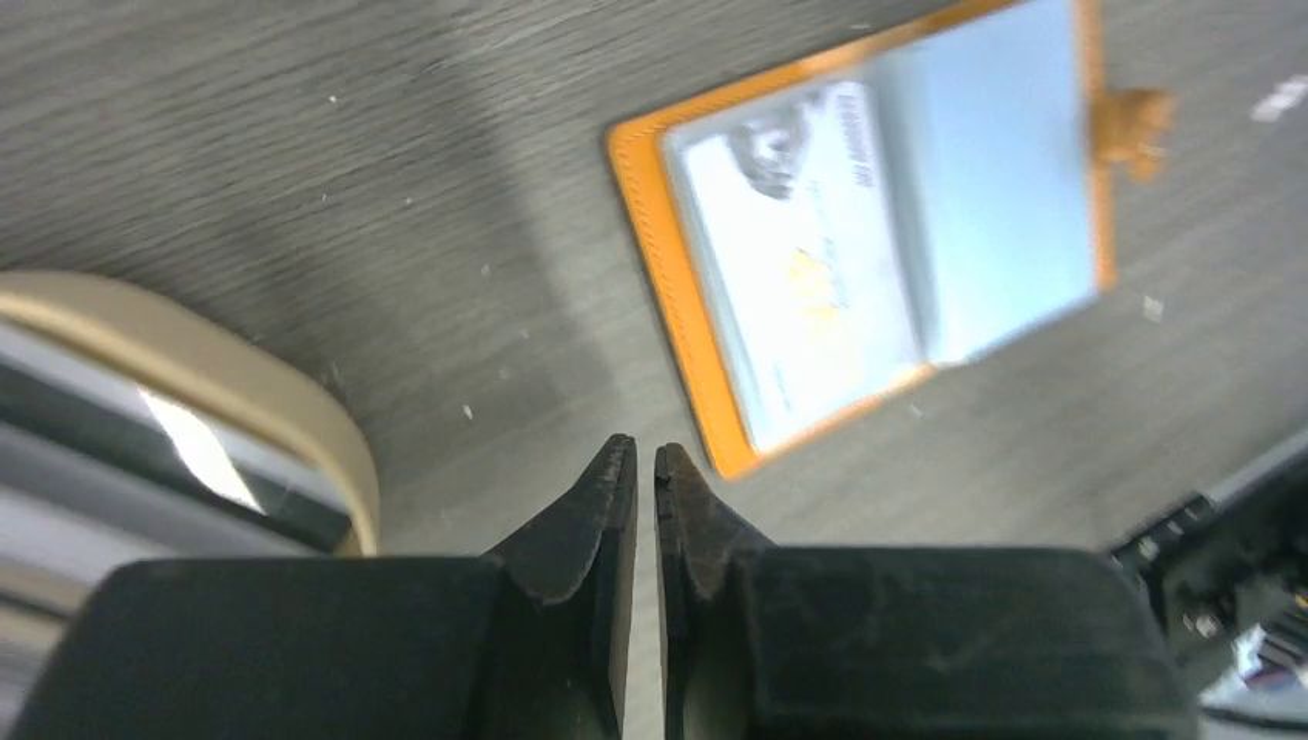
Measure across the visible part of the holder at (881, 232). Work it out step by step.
Actual size: about 10.0 cm
Opposite edges: (854, 41), (968, 359)
Apparent size = sqrt((968 - 854)^2 + (359 - 41)^2) = 338 px
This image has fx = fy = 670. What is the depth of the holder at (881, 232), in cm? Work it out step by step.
Distance from the camera = focal length * actual size / apparent size = 670 * 10.0 / 338 = 19.8 cm
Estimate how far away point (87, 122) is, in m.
0.130
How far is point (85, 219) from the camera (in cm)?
13.4
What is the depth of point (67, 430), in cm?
13.0
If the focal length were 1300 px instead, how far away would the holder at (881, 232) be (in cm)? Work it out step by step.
Distance from the camera = focal length * actual size / apparent size = 1300 * 10.0 / 338 = 38.5 cm
